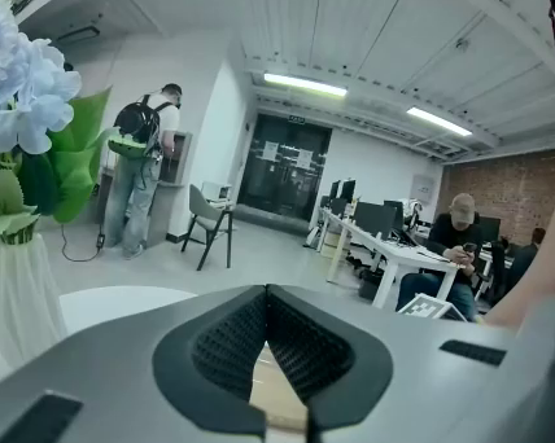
(1) Along the viewing direction, how far away is the surface at (x=438, y=158) in m?
Solution: 4.4 meters.
(2) Which object has the greater depth, the surface at (x=227, y=179) or the surface at (x=221, y=84)?
Solution: The surface at (x=227, y=179).
(3) Tell me how far it is between the surface at (x=438, y=158) and the surface at (x=438, y=112). Answer in m.
Solution: 2.3 meters.
(4) How far back from the lens is the surface at (x=337, y=187) in m?
Solution: 4.2 meters.
